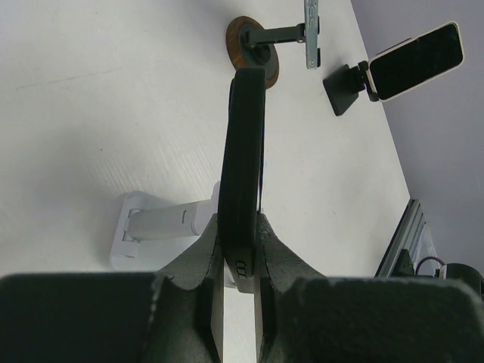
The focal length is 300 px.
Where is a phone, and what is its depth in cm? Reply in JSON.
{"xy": [419, 60], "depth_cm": 47.5}
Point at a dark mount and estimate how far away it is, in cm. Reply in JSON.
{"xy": [343, 86], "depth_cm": 54.7}
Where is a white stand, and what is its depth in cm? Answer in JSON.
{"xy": [155, 231], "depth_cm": 20.1}
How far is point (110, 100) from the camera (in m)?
0.241
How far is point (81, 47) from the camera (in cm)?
22.9
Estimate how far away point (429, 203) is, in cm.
80.4
